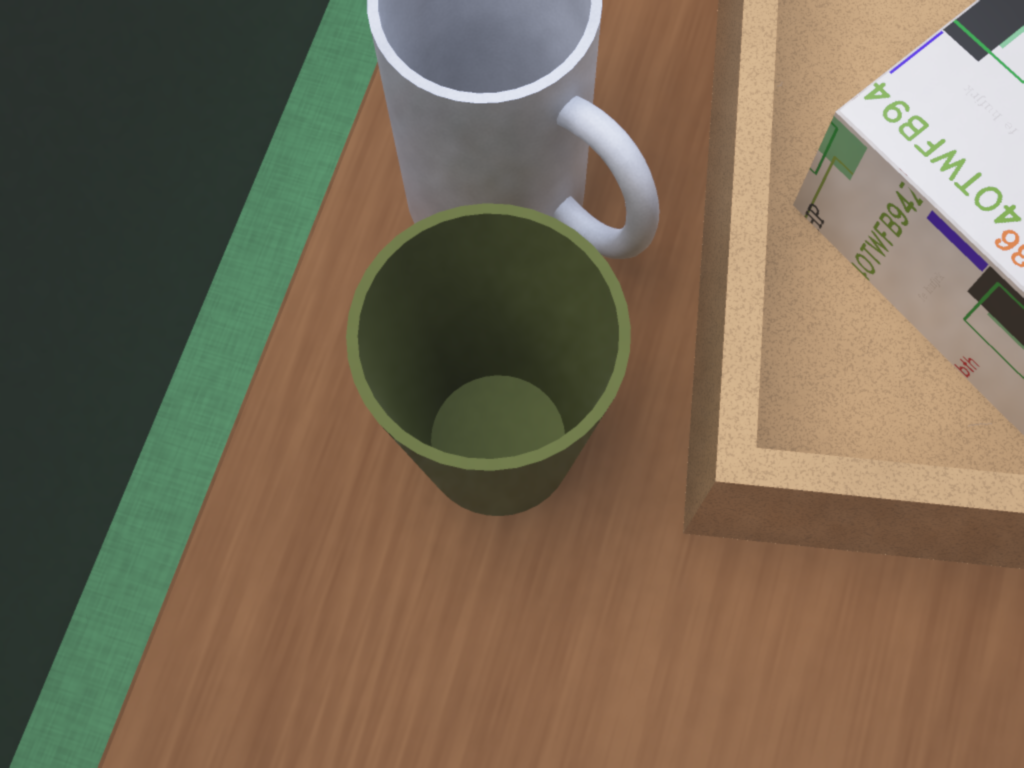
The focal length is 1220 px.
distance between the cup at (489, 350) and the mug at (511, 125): 9 cm
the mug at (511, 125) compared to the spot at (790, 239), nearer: The mug at (511, 125)
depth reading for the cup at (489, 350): 40 cm
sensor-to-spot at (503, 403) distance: 42 cm
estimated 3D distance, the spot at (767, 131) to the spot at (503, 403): 13 cm
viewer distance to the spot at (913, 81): 38 cm
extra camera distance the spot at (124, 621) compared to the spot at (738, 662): 71 cm
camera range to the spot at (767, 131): 37 cm
